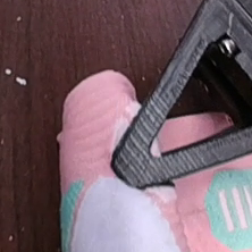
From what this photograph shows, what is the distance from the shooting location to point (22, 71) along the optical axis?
16.7cm

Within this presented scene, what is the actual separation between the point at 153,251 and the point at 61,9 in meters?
0.125

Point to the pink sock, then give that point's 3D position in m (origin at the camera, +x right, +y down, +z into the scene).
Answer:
(198, 214), at (0.037, 0.044, 0.190)

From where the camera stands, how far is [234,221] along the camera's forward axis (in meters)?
0.193

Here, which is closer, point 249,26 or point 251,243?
point 249,26

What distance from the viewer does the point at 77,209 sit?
0.142m

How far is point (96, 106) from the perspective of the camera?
6.16 inches

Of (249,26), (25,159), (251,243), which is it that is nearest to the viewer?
(249,26)

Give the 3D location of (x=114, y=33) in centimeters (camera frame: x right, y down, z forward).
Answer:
(-0.6, -5.0, 20.3)

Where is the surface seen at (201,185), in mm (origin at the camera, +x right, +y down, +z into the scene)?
(38, 30, 192)

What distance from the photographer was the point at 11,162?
154 millimetres

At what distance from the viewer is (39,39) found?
0.177m

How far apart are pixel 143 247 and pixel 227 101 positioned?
78 mm

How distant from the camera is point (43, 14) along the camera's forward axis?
0.596 feet

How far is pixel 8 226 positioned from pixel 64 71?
0.077 m

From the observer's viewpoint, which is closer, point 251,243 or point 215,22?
point 215,22

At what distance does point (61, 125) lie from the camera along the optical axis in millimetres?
171

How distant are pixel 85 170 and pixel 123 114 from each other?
0.027 meters
